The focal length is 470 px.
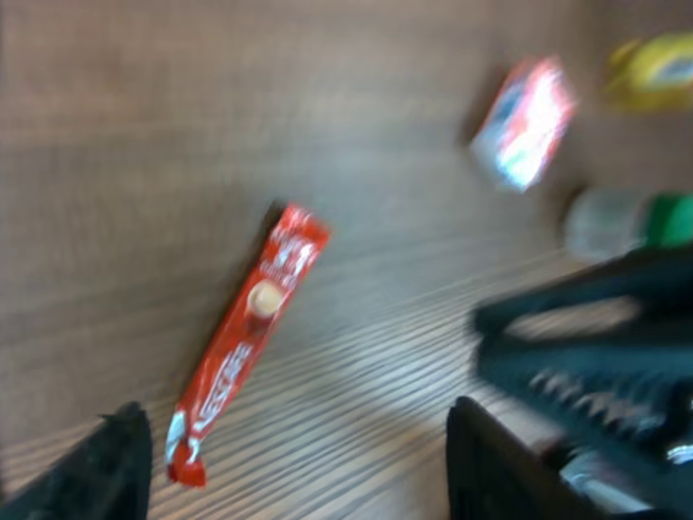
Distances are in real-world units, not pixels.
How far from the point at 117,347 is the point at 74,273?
0.039 meters

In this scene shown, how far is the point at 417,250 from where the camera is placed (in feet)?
1.056

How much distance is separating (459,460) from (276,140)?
0.648ft

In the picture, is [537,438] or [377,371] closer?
[377,371]

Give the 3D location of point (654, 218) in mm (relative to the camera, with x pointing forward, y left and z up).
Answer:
(384, -241, 32)

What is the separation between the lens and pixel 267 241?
9.60 inches

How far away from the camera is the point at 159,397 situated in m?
0.222

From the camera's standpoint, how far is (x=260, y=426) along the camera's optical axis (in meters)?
0.265

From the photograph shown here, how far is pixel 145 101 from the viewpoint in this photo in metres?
0.195

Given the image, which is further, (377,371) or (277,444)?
(377,371)

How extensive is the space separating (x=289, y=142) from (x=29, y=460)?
7.46 inches

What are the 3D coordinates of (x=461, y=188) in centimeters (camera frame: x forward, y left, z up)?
(33.9, -8.0, 5.1)

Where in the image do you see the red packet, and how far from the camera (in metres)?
(246, 340), 0.237 metres

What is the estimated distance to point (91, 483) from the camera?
59mm

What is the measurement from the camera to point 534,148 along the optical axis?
0.341 m

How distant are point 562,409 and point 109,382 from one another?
0.610 ft

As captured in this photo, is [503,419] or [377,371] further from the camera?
[503,419]

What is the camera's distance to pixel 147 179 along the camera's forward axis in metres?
0.201
